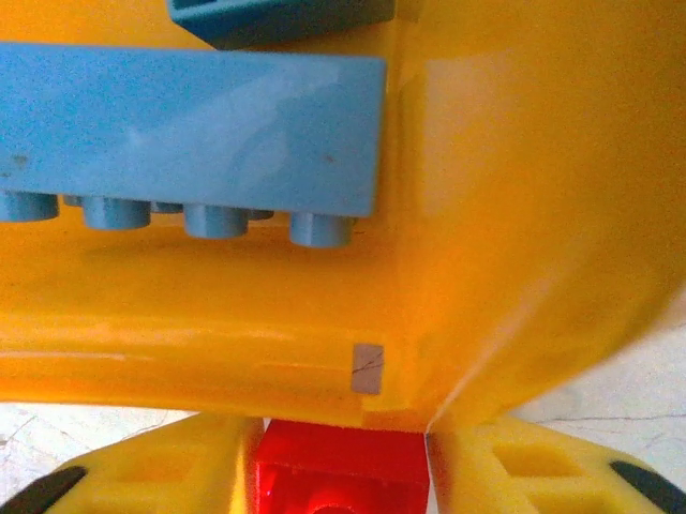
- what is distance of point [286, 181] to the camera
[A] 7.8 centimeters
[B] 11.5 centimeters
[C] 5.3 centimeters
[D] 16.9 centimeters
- [C] 5.3 centimeters
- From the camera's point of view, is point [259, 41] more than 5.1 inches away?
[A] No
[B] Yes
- [A] No
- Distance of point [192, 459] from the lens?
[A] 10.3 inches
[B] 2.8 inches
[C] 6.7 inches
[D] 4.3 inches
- [B] 2.8 inches
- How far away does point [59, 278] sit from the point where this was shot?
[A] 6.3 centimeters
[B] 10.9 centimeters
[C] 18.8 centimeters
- [A] 6.3 centimeters
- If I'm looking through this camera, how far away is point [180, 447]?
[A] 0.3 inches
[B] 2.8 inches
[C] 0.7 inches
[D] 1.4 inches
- [B] 2.8 inches
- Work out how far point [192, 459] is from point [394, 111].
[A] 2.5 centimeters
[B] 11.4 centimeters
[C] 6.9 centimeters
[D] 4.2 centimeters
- [C] 6.9 centimeters
